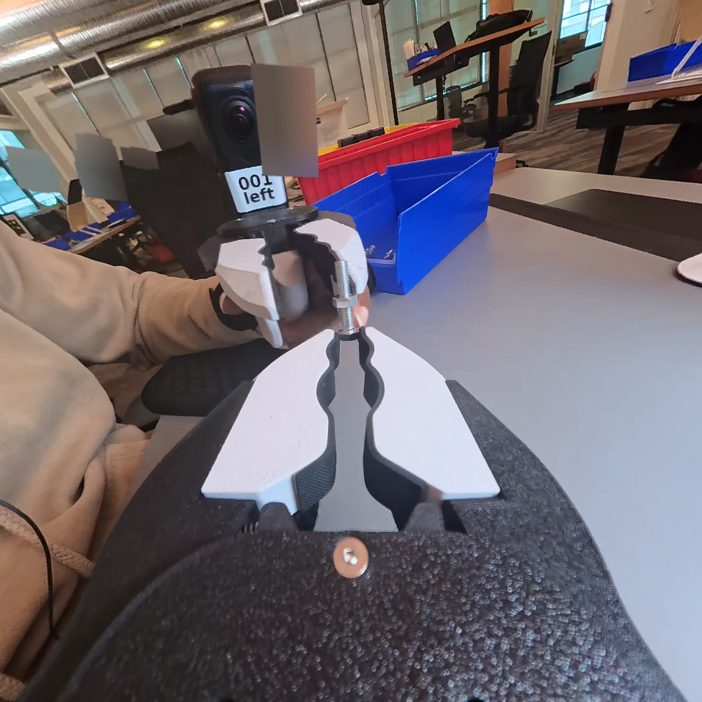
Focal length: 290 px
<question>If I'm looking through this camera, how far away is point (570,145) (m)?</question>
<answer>Approximately 3.543m.</answer>
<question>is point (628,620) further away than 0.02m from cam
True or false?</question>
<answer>True</answer>
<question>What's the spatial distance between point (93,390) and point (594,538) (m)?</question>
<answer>0.405m</answer>
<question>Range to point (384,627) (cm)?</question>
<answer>Looks like 4.2cm.</answer>
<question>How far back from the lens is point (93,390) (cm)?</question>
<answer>It's roughly 28.9cm from the lens.</answer>
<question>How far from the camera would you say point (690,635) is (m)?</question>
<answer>0.118m.</answer>
